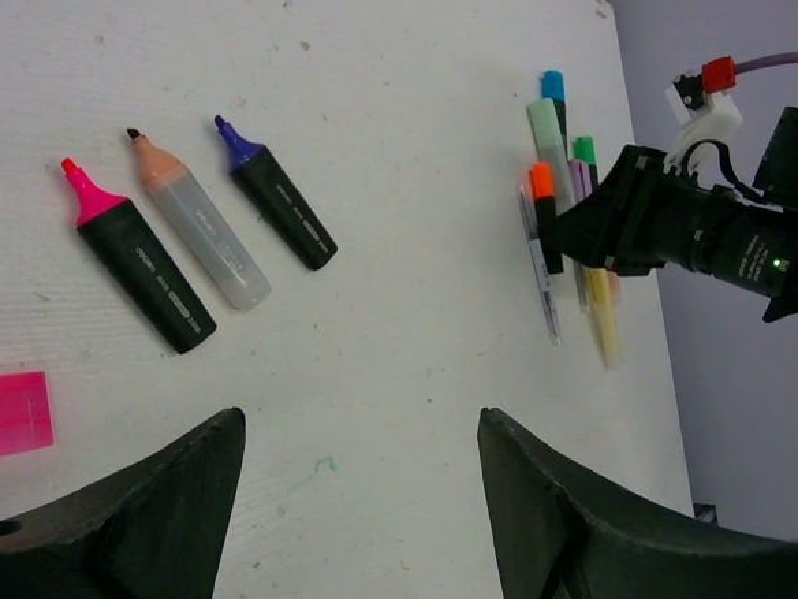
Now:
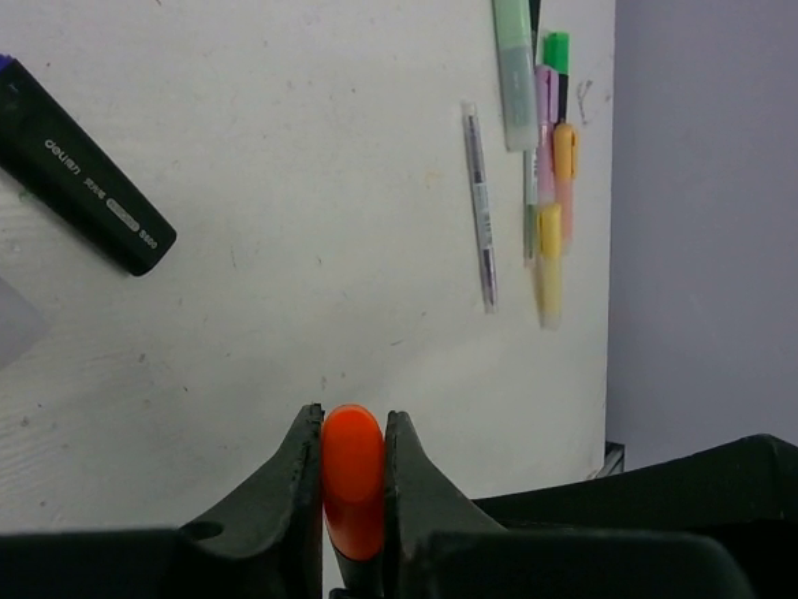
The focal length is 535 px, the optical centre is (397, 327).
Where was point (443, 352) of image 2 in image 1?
[519, 369]
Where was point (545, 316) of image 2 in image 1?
[607, 357]
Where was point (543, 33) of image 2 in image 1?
[571, 138]
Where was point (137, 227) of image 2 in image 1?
[318, 238]
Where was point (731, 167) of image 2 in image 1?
hidden
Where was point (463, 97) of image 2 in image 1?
[516, 180]
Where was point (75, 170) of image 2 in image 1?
[290, 202]
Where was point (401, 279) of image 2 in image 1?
[480, 305]
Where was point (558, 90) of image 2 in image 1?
[589, 176]
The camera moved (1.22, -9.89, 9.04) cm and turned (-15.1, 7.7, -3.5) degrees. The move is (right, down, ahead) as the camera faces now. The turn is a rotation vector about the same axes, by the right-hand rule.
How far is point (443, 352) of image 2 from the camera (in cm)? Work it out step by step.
Match in image 1: (519, 369)
Lens distortion: small
Without the rotation = (519, 369) rotated by (15.1, -7.7, 3.5) degrees = (447, 232)
Parallax in y = 232 - 352 = -120 px
Pixels from centre = 232 - 327 = -95 px
Depth = (focal length * move down - pixels from centre * move ahead) / parallax = (535 * (-9.89) - (-95) * 9.04) / (-120) = (-5291.15 - (-858.8)) / (-120) = -4432.35 / (-120) = 36.9 cm
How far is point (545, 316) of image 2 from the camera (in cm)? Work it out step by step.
Match in image 1: (607, 357)
Lens distortion: small
Without the rotation = (607, 357) rotated by (15.1, -7.7, 3.5) degrees = (532, 226)
Parallax in y = 226 - 316 = -90 px
Pixels from centre = 226 - 327 = -101 px
Depth = (focal length * move down - pixels from centre * move ahead) / parallax = (535 * (-9.89) - (-101) * 9.04) / (-90) = (-5291.15 - (-913.04)) / (-90) = -4378.11 / (-90) = 48.6 cm
